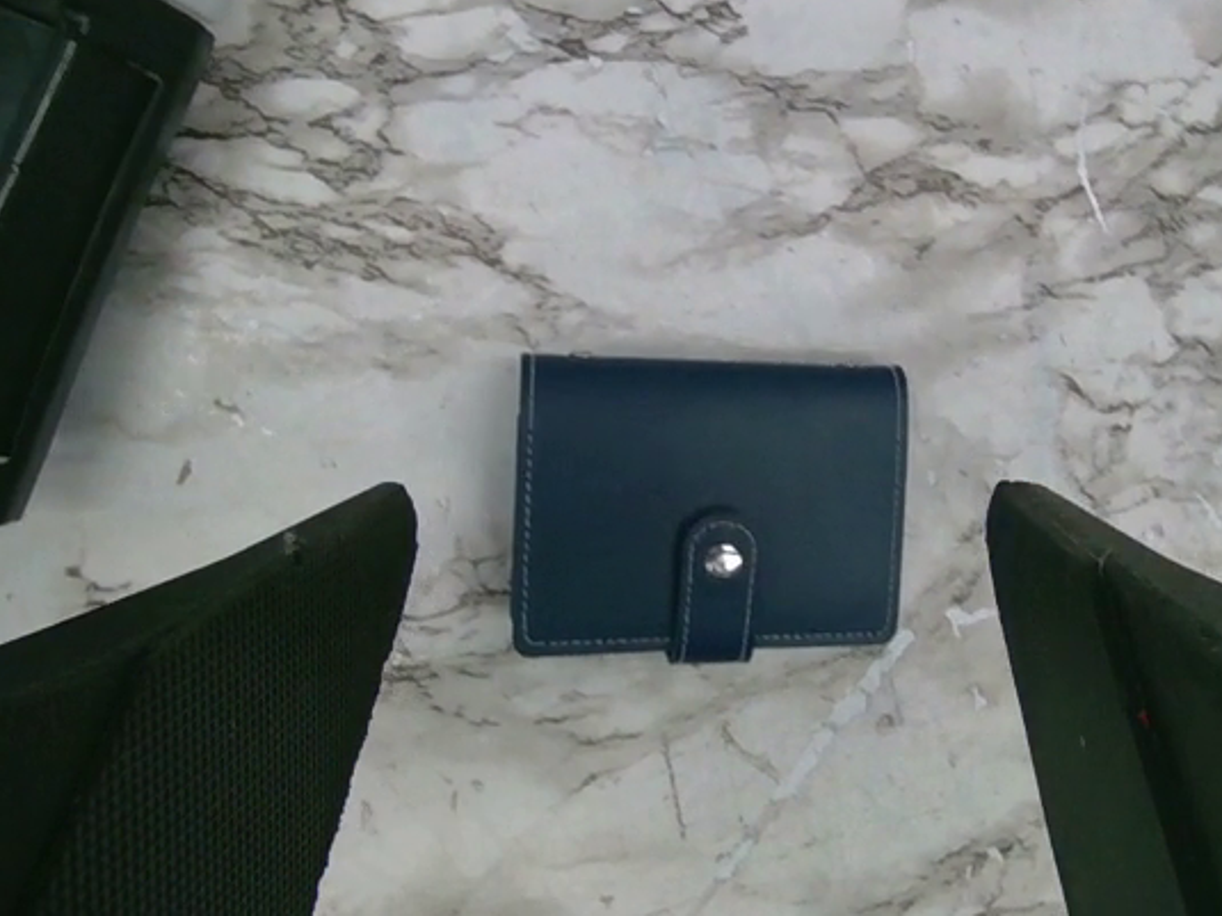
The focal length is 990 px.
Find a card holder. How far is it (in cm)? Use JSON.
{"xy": [709, 469], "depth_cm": 25.9}
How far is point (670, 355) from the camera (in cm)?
27.5
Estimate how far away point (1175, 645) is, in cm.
8.7
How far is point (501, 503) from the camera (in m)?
0.27
